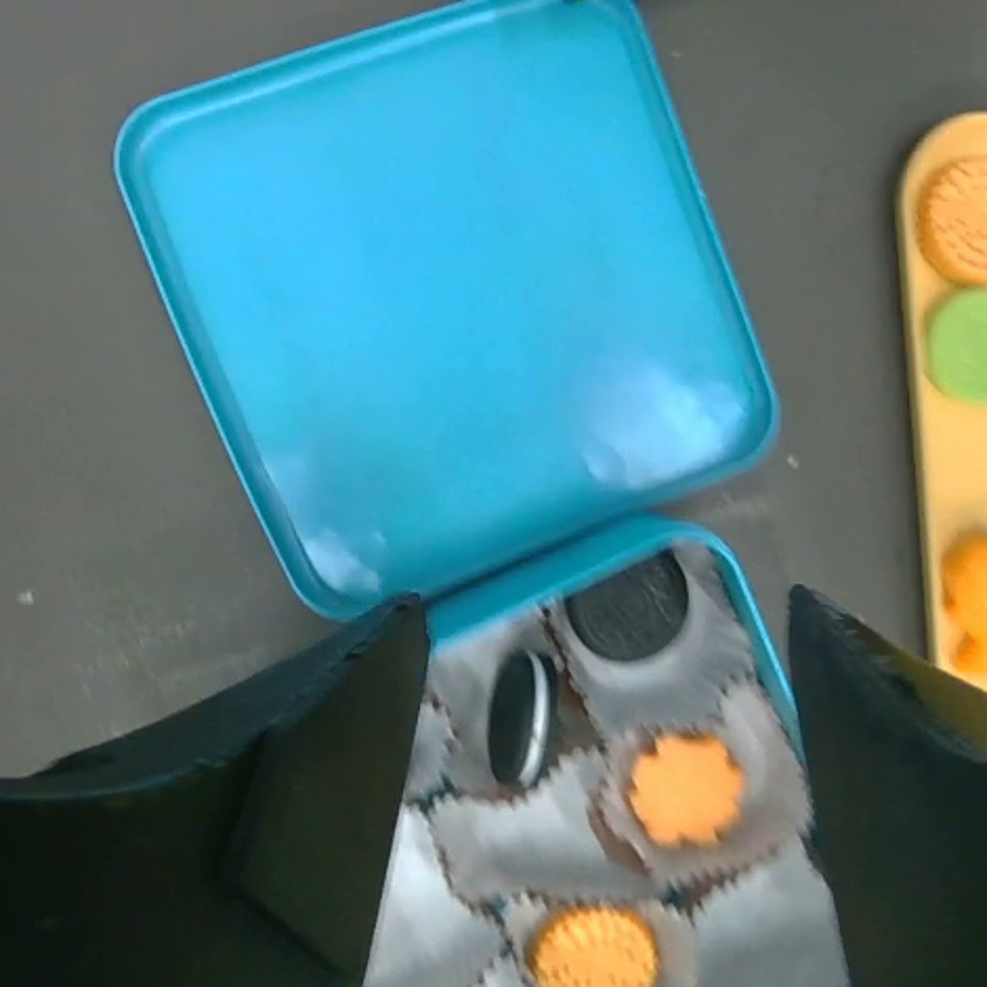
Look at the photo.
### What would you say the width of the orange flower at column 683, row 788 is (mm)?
~43 millimetres

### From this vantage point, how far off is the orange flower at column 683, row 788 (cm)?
~29.9 centimetres

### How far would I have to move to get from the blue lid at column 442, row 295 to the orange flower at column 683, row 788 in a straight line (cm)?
~19.9 centimetres

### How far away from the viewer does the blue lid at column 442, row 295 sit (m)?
~0.293 metres

